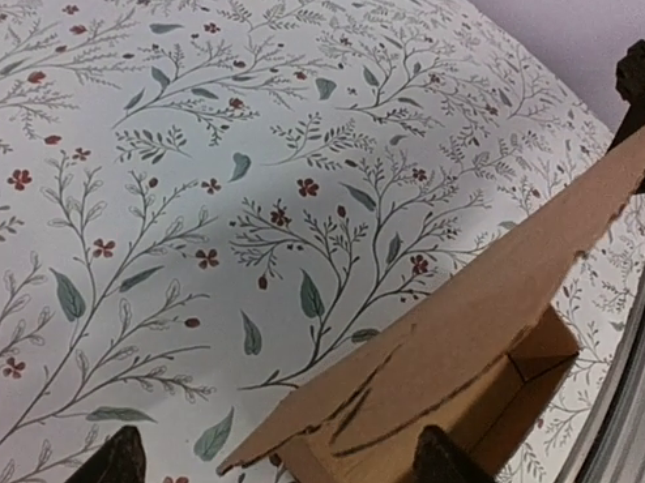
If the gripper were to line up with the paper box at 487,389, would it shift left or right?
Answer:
Right
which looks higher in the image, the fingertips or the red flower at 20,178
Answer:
The red flower at 20,178
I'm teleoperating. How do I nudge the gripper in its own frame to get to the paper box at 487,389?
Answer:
13.4cm to the right, 11.8cm down, 12.4cm forward
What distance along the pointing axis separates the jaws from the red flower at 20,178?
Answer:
18.3cm
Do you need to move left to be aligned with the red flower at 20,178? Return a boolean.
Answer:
True
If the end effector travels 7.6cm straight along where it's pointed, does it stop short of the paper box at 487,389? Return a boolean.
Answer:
True
